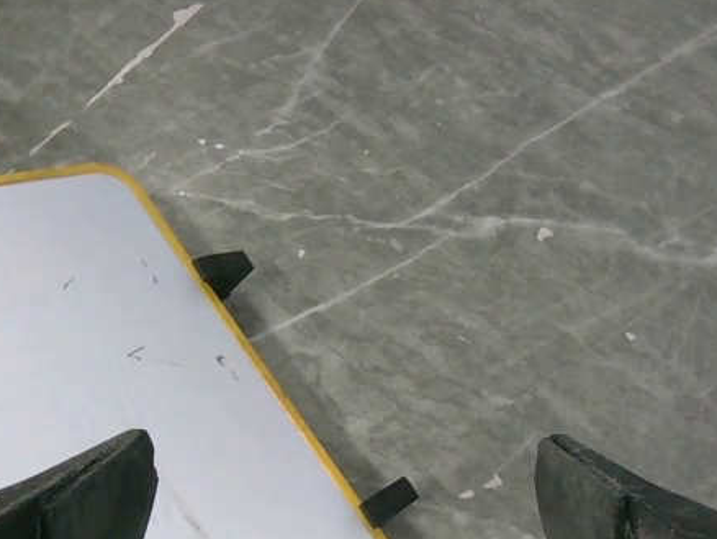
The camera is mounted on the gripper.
> gripper to the whiteboard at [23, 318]: go left or go right? Use a full sentence.
Relative to the gripper, the whiteboard is on the left.
> Determine the axial distance between the fingertips and the whiteboard. Use millimetres. Use a full sentence.
Looking down the gripper's axis, the fingertips are behind the whiteboard by 108 mm.
